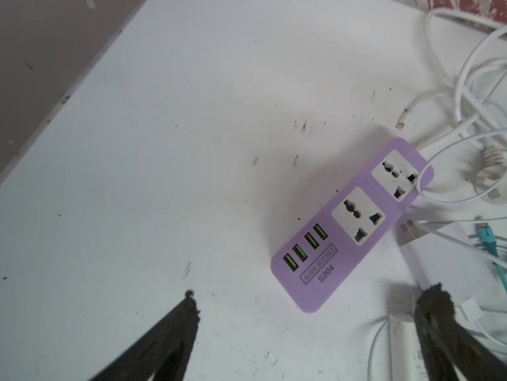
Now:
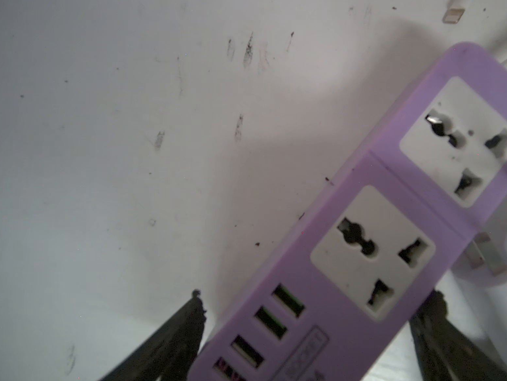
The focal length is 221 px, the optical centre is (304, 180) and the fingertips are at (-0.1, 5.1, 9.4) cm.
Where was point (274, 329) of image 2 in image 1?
[312, 244]
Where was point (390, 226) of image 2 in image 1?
[366, 205]
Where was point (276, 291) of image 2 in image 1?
[315, 227]
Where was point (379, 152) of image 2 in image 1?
[362, 174]
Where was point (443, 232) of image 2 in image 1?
[389, 211]
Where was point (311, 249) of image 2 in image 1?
[332, 210]
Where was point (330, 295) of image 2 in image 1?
[338, 231]
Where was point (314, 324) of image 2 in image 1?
[331, 243]
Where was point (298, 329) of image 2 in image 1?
[323, 244]
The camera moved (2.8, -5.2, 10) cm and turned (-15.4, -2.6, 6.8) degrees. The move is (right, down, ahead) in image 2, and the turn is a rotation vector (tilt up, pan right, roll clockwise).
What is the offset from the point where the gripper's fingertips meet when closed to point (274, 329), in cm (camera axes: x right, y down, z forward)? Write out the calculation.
Match in image 1: (312, 244)
Lens distortion: small
Without the rotation = (312, 244) rotated by (15.4, 2.6, -6.8) degrees = (325, 181)
Disparity in y = 181 - 329 = -148 px
Pixels from centre = 181 - 180 = 1 px
Depth = (focal length * move down - pixels from centre * move ahead) / disparity = (221 * (-5.2) - 1 * 10) / (-148) = (-1149.2 - 10) / (-148) = -1159.2 / (-148) = 7.8 cm
Right of the camera: about -1.1 cm
Down from the camera: about 4.9 cm
Offset = (right, down, depth) - fingertips = (-1.1, 4.9, 7.8) - (-0.1, 5.1, 9.4) = (-1.0, -0.2, -1.6) cm
Is that point where the fingertips would close? yes
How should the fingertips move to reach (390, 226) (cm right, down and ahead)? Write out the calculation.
Match in image 1: (366, 205)
Lens distortion: small
Without the rotation = (366, 205) rotated by (15.4, 2.6, -6.8) degrees = (377, 137)
Disparity in y = 137 - 226 = -89 px
Pixels from centre = 137 - 180 = -43 px
Depth = (focal length * move down - pixels from centre * move ahead) / disparity = (221 * (-5.2) - (-43) * 10) / (-89) = (-1149.2 - (-430)) / (-89) = -719.2 / (-89) = 8.1 cm
Right of the camera = (x - centre x) * depth / focal length = (390 - 304) * 8.1 / 221 = 3.2 cm
Down from the camera = (y - centre y) * depth / focal length = (226 - 180) * 8.1 / 221 = 1.7 cm
Offset = (right, down, depth) - fingertips = (3.2, 1.7, 8.1) - (-0.1, 5.1, 9.4) = (3.3, -3.4, -1.3) cm
Is that point where the fingertips would close? no
